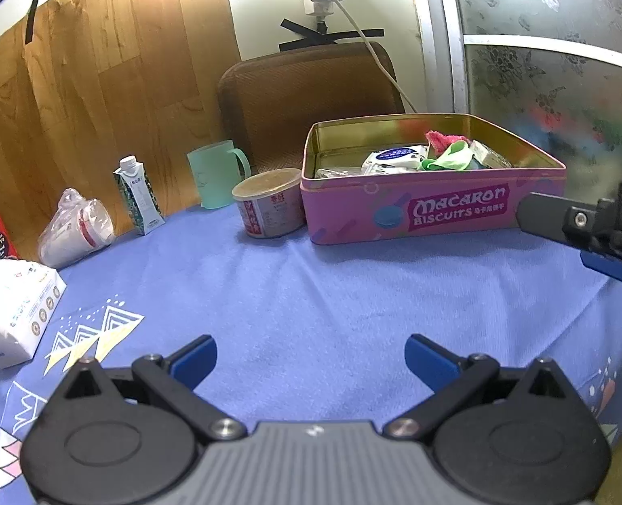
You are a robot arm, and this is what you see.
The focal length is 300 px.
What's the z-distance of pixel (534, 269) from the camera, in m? 0.217 m or so.
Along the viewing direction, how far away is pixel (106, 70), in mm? About 376 mm from the camera.
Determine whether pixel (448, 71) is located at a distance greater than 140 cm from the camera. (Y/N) N
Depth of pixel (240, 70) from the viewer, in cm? 46.1 cm from the camera.
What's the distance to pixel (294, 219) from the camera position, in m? Pixel (294, 219) sits about 0.330 m away.
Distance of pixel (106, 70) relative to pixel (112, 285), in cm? Best guess: 39.9 cm.
